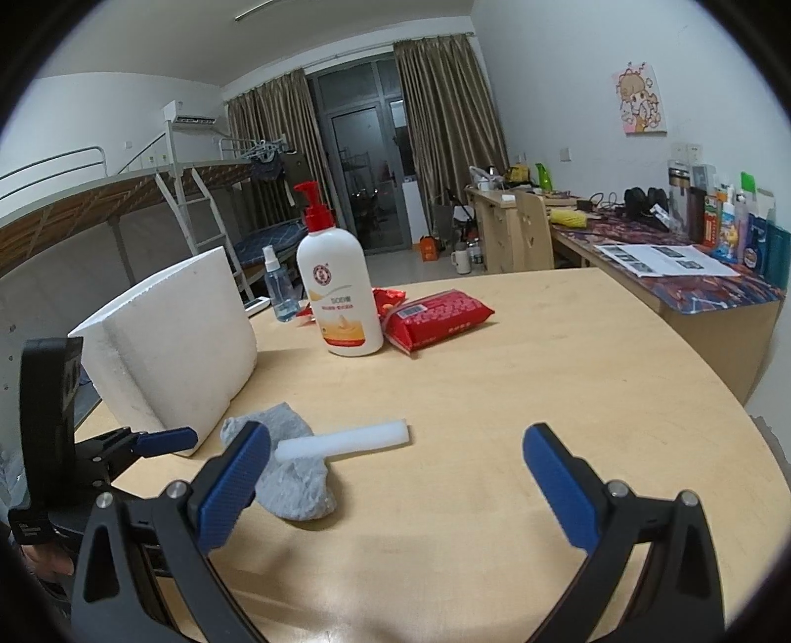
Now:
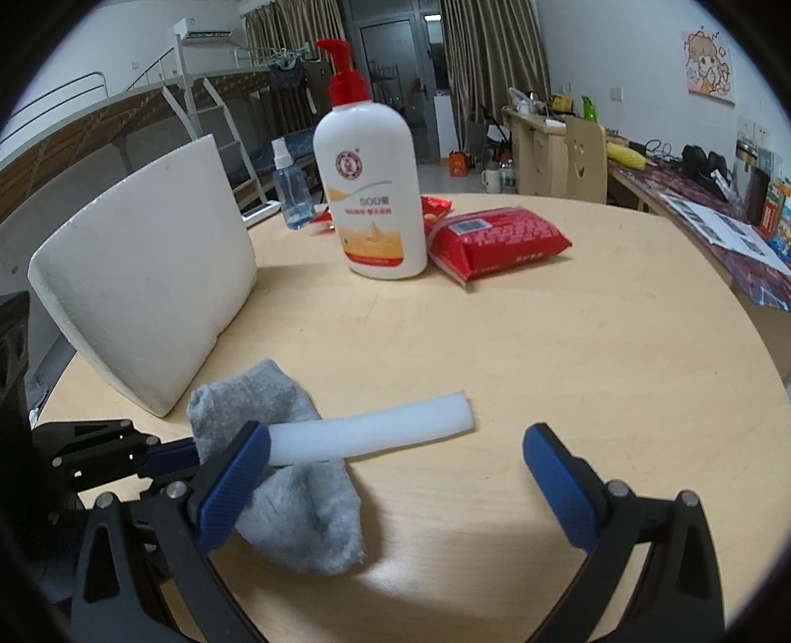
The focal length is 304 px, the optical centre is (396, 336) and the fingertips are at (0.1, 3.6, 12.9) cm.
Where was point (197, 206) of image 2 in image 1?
[215, 300]
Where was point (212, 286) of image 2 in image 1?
[226, 361]
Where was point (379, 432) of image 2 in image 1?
[347, 442]
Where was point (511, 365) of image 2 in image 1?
[440, 401]
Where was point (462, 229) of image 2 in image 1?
[406, 313]
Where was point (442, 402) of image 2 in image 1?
[389, 425]
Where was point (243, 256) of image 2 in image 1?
[248, 339]
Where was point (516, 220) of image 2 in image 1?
[446, 301]
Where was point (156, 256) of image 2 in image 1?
[188, 334]
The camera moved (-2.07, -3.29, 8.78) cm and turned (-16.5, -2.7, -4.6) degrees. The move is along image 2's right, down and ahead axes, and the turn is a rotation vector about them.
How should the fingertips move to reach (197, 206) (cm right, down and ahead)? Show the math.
Match in image 1: (215, 300)
Lens distortion: too large to triangulate
Estimated depth ≈ 18.6 cm
Right of the camera ≈ -15.7 cm
Down from the camera ≈ -10.3 cm
From the fingertips = (right, down, depth) − fingertips = (-15.7, -10.3, 18.6) − (0.1, 3.6, 12.9) = (-15.8, -13.9, 5.7) cm
Between the fingers? no
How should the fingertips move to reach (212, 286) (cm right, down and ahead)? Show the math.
Match in image 1: (226, 361)
Lens distortion: large, but it mostly cancels out here
Corrected for the turn = (226, 361) rotated by (16.5, 2.7, 4.6) degrees = (243, 260)
Disparity in x = 243 − 212 = 31 px
Pixels from centre = 243 − 396 = -153 px
Depth = (focal length × move right − pixels from centre × move ahead) / disparity = (304 × (-2.07) − (-153) × 8.78) / 31 = (-629.28 − (-1343.34)) / 31 = 714.06 / 31 = 23.0 cm
Right of the camera ≈ -16.2 cm
Down from the camera ≈ -4.4 cm
From the fingertips = (right, down, depth) − fingertips = (-16.2, -4.4, 23.0) − (0.1, 3.6, 12.9) = (-16.3, -8.0, 10.1) cm
Between the fingers? no
